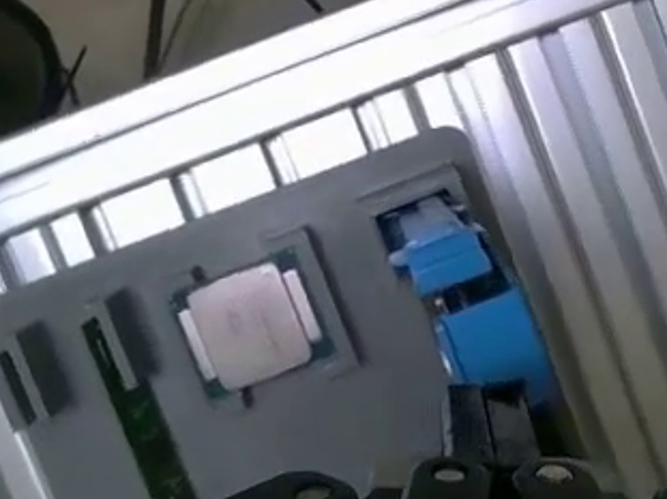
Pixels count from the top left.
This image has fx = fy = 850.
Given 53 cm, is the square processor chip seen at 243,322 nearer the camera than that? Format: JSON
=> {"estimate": true}
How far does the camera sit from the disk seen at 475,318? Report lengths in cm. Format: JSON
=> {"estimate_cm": 19}
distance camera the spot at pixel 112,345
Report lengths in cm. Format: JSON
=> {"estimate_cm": 33}
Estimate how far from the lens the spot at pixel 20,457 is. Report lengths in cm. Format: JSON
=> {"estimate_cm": 36}
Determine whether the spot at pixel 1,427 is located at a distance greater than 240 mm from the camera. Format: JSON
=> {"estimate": true}
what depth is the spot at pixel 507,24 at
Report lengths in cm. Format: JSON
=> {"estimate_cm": 33}
